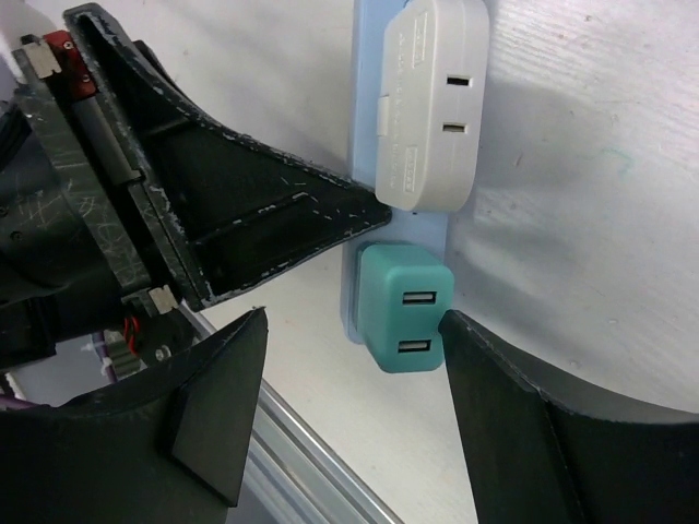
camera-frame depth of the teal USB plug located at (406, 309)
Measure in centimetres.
Somewhere near 15.2 centimetres.
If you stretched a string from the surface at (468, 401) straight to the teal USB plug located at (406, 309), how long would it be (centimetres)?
4.3 centimetres or so.
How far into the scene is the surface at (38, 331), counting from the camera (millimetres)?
The depth is 354 millimetres.
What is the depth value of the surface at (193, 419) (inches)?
About 3.4 inches.
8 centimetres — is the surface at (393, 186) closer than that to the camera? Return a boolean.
False
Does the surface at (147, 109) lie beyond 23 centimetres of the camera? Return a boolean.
False
